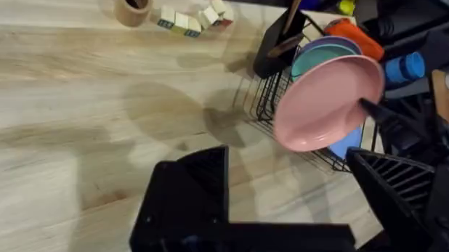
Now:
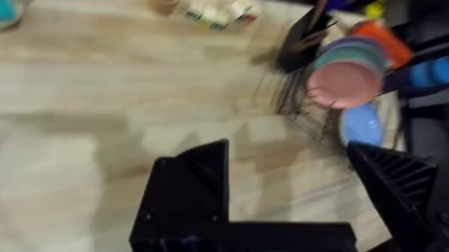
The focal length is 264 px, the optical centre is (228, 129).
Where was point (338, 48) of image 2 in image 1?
[315, 49]
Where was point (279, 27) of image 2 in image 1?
[254, 32]
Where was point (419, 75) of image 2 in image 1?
[394, 69]
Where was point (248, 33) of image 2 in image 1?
[224, 39]
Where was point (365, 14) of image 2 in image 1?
[338, 10]
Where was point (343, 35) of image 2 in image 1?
[319, 36]
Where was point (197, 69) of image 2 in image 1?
[173, 80]
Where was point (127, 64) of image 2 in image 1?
[97, 81]
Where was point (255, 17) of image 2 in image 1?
[230, 21]
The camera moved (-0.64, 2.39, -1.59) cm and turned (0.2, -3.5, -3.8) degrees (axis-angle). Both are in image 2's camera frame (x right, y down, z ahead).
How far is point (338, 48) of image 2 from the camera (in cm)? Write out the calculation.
Same point in image 1: (315, 49)
Lens distortion: small
Without the rotation = (315, 49) rotated by (-0.2, 3.5, 3.8) degrees = (338, 55)
Parallax in y = 55 - 48 = 7 px, too small to triangulate
Depth ≈ 67.5 cm
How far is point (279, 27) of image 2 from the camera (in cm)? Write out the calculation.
Same point in image 1: (254, 32)
Lens distortion: small
Without the rotation = (254, 32) rotated by (-0.2, 3.5, 3.8) degrees = (277, 35)
Parallax in y = 35 - 27 = 8 px, too small to triangulate
Depth ≈ 72.8 cm
